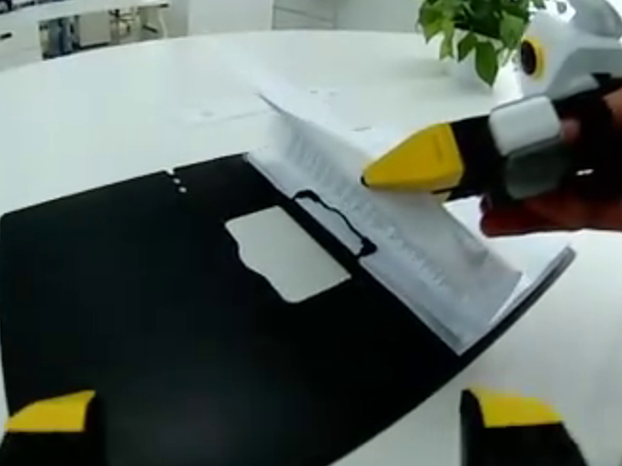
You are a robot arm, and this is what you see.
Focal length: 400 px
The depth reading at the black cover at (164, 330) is 24.4 centimeters.
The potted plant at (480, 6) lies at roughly 76.2 centimeters from the camera.
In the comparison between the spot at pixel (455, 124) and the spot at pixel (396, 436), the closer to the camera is the spot at pixel (455, 124).
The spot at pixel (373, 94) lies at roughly 69.0 centimeters from the camera.
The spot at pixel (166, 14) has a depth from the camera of 265.4 centimeters.
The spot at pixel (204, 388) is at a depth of 21.5 centimeters.
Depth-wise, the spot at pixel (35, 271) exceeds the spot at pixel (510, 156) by 9.5 centimeters.
